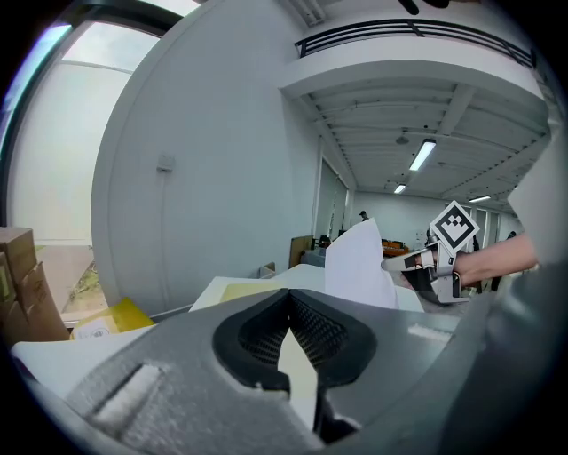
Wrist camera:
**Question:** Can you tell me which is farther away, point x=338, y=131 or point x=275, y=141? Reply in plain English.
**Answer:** As for point x=338, y=131 and point x=275, y=141, the farther away is point x=338, y=131.

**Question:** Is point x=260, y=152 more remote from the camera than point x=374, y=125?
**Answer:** No

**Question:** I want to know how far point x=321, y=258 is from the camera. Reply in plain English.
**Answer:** By my estimate, point x=321, y=258 is 1.69 m from the camera.

